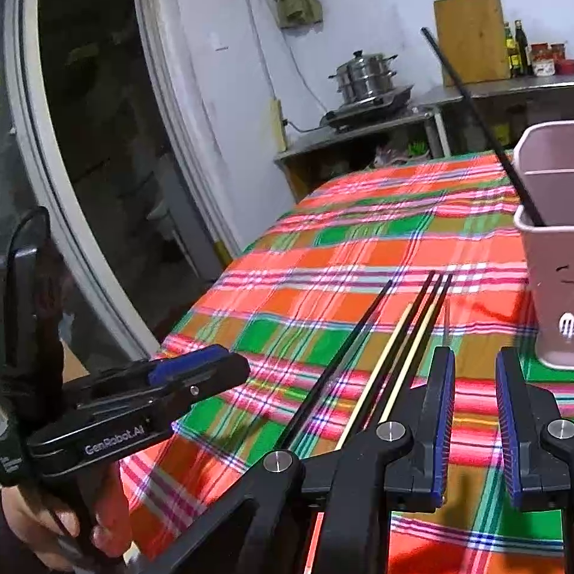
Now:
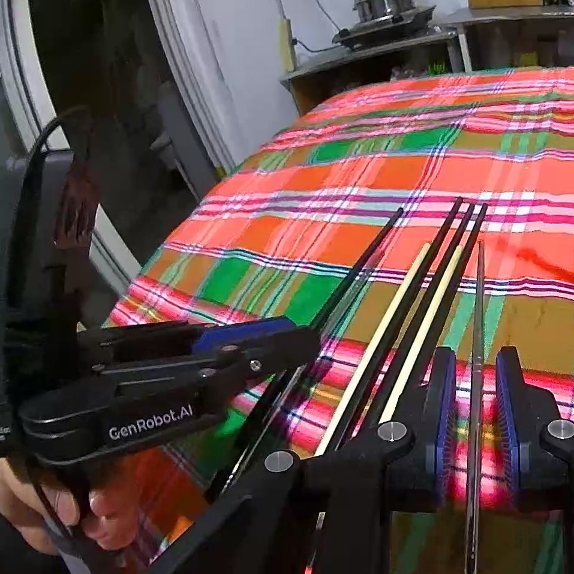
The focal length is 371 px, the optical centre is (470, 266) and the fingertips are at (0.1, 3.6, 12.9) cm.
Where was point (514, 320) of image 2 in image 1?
[468, 350]
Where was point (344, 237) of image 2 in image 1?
[350, 302]
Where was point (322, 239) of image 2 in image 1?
[333, 304]
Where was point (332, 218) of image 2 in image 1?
[339, 289]
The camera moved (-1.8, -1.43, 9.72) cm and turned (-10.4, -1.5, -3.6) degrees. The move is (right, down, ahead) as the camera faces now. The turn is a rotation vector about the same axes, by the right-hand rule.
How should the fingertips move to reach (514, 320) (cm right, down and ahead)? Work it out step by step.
In image 1: (468, 350)
Lens distortion: small
With the camera's turn undone = (468, 350) rotated by (10.4, 1.5, 3.6) degrees = (475, 281)
Shift in x = 475 - 514 = -39 px
Pixels from centre = 475 - 470 = 5 px
Depth = (focal length · move right - pixels from centre · move ahead) / shift = (371 · (-1.8) - 5 · 9.72) / (-39) = (-667.8 - 48.6) / (-39) = -716.4 / (-39) = 18.4 cm
Right of the camera = (x - centre x) · depth / focal length = (514 - 470) · 18.4 / 371 = 2.2 cm
Down from the camera = (y - centre y) · depth / focal length = (320 - 266) · 18.4 / 371 = 2.7 cm
Offset = (right, down, depth) - fingertips = (2.2, 2.7, 18.4) - (0.1, 3.6, 12.9) = (2.1, -0.9, 5.5) cm
Is that point where the fingertips would close? no
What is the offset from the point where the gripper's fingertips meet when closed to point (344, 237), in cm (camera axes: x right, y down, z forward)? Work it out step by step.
In image 1: (350, 302)
Lens distortion: too large to triangulate
Estimated depth ≈ 26.0 cm
Right of the camera ≈ -9.2 cm
Down from the camera ≈ -2.1 cm
Offset = (right, down, depth) - fingertips = (-9.2, -2.1, 26.0) - (0.1, 3.6, 12.9) = (-9.3, -5.7, 13.1) cm
Is that point where the fingertips would close? no
